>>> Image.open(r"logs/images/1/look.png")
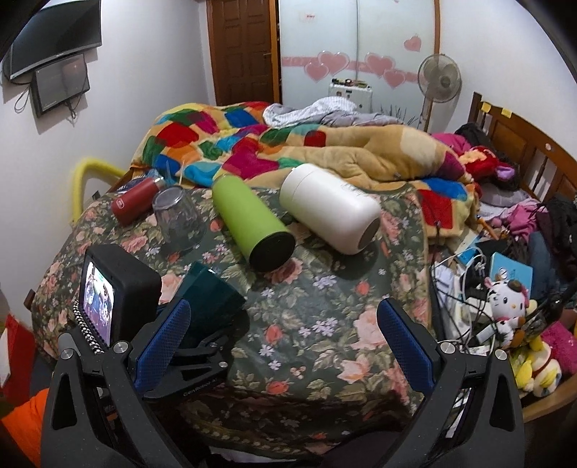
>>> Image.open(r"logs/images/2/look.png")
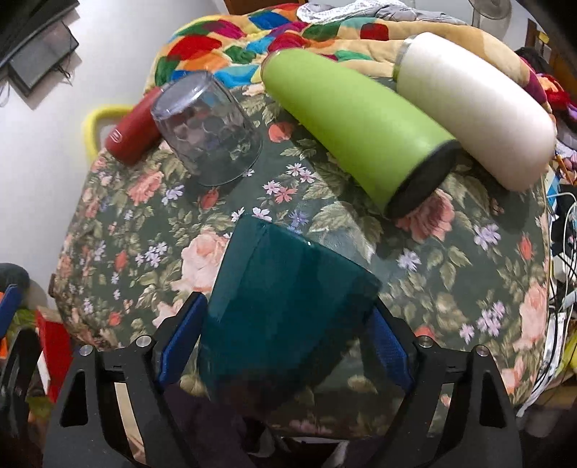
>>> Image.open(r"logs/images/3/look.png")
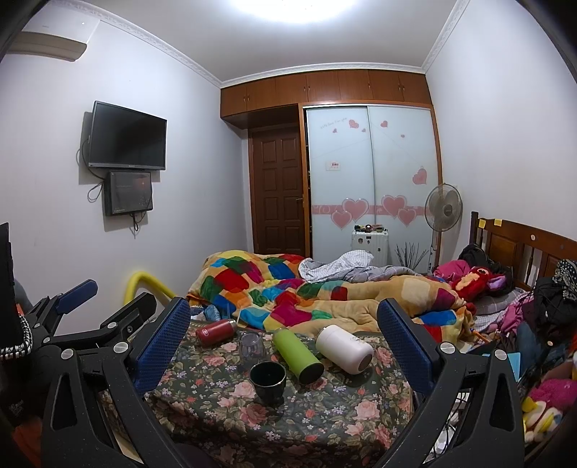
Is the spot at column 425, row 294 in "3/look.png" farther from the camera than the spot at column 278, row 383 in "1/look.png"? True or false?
True.

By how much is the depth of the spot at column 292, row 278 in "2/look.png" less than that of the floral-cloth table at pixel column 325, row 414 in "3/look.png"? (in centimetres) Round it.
25 cm.

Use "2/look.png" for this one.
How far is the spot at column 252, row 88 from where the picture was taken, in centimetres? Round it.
About 22 cm.

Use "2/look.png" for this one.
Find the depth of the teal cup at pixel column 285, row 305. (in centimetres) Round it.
About 8 cm.

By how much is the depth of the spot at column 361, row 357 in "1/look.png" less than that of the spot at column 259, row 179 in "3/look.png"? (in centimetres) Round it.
283 cm.

